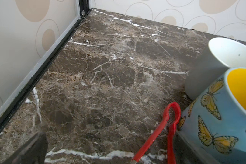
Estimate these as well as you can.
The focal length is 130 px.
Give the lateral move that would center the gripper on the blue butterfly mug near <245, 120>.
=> Right 4.9 in.
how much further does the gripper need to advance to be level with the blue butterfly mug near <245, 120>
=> Around 0.8 in.
